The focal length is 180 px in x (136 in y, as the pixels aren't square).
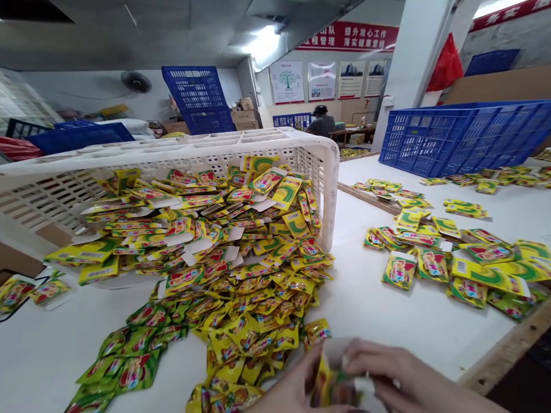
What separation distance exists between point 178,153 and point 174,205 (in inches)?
9.38

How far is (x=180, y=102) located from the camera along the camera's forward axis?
1776 mm

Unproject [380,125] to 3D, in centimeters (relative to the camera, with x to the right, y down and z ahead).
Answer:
(102.9, -104.0, 165.9)

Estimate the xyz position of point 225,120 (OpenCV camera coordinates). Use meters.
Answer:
(-0.527, -1.233, 1.997)

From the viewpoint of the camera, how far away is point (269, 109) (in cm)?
436.7

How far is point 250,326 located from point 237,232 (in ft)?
0.863

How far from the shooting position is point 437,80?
117.5 centimetres

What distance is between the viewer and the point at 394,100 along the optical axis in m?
1.474

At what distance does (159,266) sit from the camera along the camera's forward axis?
53.3cm

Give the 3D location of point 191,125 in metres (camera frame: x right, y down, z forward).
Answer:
(-0.908, -1.181, 2.042)

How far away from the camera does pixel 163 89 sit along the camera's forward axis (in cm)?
438.9

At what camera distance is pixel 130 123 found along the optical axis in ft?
9.854

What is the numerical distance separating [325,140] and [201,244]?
40.3 centimetres

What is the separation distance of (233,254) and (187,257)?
10.7 cm

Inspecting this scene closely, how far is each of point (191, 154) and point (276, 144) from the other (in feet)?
0.421

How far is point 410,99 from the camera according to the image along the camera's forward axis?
135.2 cm

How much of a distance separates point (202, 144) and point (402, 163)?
4.002ft

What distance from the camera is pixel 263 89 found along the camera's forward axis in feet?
12.750
